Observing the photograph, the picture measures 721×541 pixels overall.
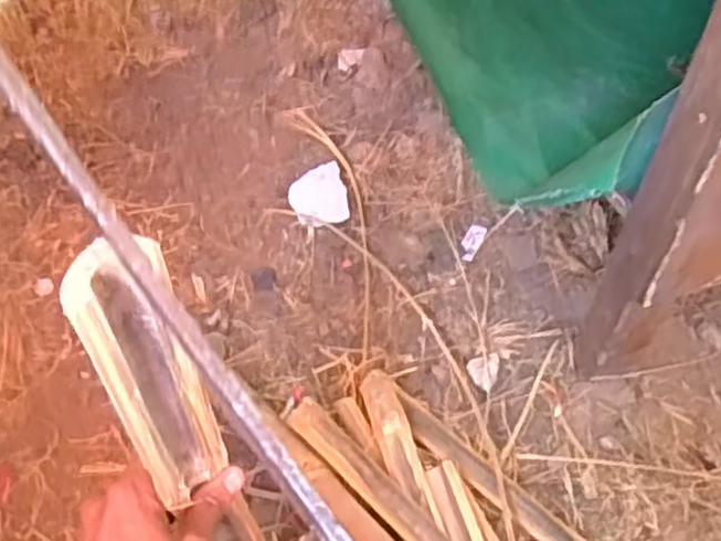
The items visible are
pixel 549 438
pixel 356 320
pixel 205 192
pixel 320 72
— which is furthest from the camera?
pixel 320 72

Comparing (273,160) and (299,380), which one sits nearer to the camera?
(299,380)

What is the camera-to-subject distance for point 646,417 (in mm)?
742

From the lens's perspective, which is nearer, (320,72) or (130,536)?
(130,536)

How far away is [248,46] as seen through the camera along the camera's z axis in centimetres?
110.4

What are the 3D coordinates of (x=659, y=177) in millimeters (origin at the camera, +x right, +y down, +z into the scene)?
(216, -68, 583)

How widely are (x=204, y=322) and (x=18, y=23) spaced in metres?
0.619

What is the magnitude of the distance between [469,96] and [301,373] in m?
0.317

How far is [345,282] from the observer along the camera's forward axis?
0.865 m

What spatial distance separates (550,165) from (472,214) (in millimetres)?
238

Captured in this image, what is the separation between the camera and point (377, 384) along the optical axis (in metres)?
0.739

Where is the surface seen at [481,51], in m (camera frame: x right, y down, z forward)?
(0.117, -0.211, 0.768)

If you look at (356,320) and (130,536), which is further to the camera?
(356,320)

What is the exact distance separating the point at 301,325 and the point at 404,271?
0.128 meters

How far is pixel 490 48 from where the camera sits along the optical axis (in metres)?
0.771

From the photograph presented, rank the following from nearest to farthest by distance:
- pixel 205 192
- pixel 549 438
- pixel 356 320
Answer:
pixel 549 438 < pixel 356 320 < pixel 205 192

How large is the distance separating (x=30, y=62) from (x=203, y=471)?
84.6 cm

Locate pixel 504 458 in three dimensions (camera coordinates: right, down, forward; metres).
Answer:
(0.129, 0.170, 0.721)

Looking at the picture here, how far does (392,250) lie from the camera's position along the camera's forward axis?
0.890 metres

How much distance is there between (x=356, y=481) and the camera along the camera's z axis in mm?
661

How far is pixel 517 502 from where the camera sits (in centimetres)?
68.2

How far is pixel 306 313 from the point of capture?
845 millimetres

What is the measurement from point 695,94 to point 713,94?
0.049 ft
